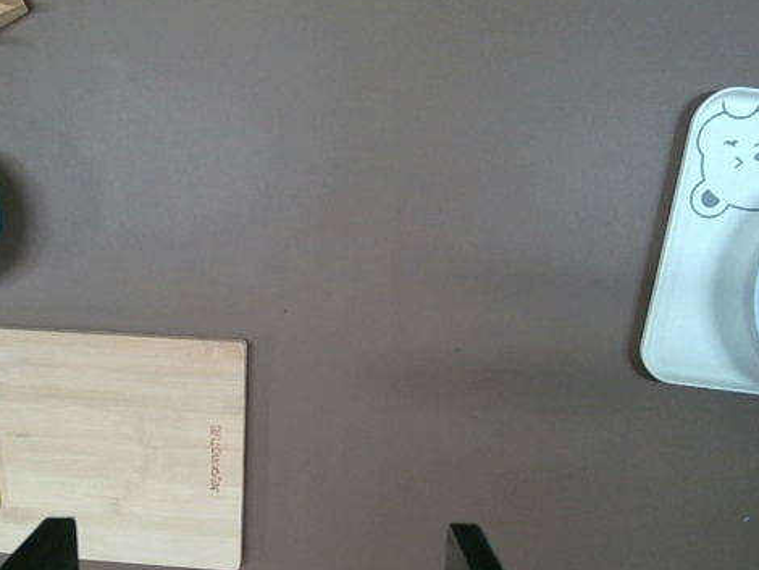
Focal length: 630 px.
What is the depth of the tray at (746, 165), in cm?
57.3
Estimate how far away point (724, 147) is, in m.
0.553
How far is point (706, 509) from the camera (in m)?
0.614
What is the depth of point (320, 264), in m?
0.591
